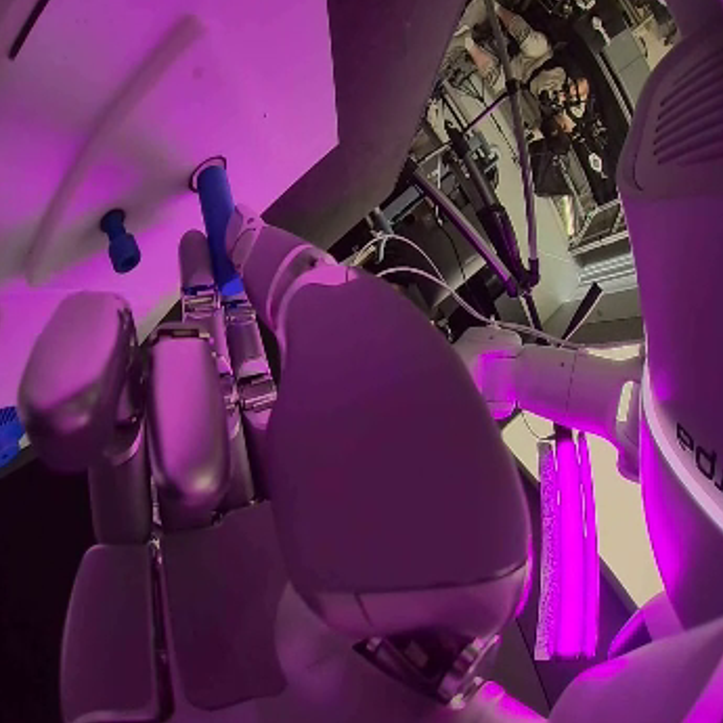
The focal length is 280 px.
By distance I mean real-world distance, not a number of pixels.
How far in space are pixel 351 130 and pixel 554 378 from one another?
0.381 meters

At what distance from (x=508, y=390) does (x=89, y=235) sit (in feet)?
1.628

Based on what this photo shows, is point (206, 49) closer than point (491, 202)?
Yes

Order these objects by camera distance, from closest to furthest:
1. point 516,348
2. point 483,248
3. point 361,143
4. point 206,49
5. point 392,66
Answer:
point 206,49
point 392,66
point 361,143
point 516,348
point 483,248

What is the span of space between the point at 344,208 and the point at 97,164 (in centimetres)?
39.3

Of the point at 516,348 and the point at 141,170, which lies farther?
the point at 516,348

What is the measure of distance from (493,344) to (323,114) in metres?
0.376

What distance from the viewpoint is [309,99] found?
13.2 cm

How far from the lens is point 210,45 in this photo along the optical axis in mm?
62

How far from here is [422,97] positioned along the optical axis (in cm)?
24.7

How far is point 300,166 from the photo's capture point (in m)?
0.196

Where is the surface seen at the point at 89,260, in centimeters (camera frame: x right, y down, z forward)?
(-12.4, -3.6, 8.6)

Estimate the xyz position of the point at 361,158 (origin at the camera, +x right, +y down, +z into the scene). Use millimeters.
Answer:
(6, -180, 284)

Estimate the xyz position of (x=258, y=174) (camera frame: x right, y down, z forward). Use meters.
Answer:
(-0.063, -0.097, 0.156)

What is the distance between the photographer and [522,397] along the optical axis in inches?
16.26

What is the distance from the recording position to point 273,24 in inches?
2.89

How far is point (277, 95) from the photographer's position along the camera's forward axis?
11.0cm

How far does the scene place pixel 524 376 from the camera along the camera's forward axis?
408mm

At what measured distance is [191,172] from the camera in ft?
0.339

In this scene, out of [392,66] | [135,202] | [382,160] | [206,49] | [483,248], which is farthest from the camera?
[483,248]

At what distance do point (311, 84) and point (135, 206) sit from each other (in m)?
0.106

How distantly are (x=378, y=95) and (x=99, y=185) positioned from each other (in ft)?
0.675

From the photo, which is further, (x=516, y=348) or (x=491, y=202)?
(x=491, y=202)
